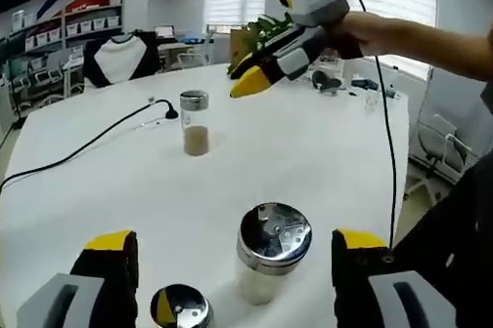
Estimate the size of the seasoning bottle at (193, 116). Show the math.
Real size: about 12.9 cm
Endpoints: (193, 90), (195, 155)
Size in pixels = sqrt((195 - 193)^2 + (155 - 90)^2) = 65 px
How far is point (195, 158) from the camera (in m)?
0.401
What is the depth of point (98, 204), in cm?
27.0
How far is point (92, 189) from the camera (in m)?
0.295
